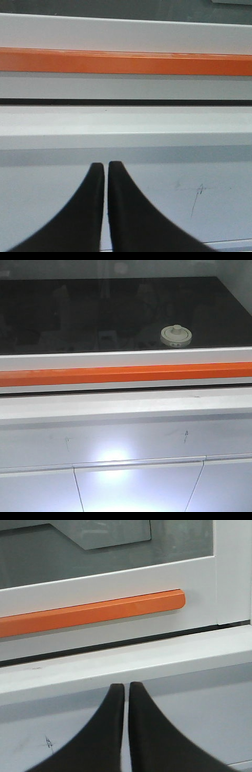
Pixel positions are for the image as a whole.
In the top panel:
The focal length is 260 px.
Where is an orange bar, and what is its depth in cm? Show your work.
Pixel: (112, 60)
Endpoints: (112, 73), (112, 52)
Size in the image = 73 − 52 = 21 px
Actual size ≈ 2.5 cm
Distance = focal length × actual size ÷ size in the image = 260 × 2.5 ÷ 21 = 31.0 cm
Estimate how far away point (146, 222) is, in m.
0.07
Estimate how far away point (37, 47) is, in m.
0.31
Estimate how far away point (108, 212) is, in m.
0.11
